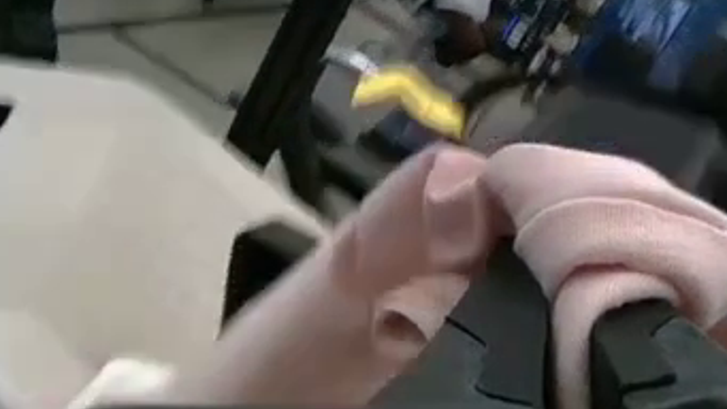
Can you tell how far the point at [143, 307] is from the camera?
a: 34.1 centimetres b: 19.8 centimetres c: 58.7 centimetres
c
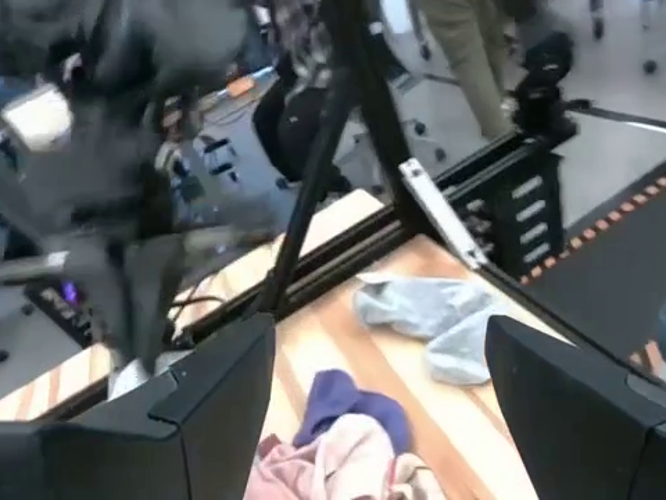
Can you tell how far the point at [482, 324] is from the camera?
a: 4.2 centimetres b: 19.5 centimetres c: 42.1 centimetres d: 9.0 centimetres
c
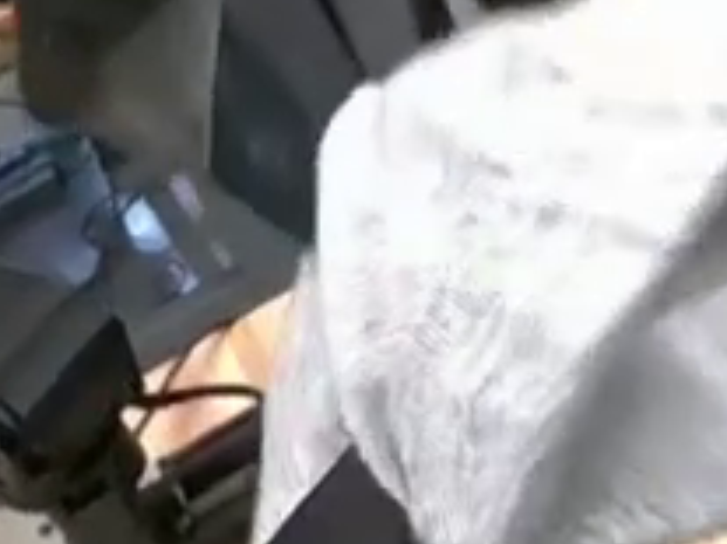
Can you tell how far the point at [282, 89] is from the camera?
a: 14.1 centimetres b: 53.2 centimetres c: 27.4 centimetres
a
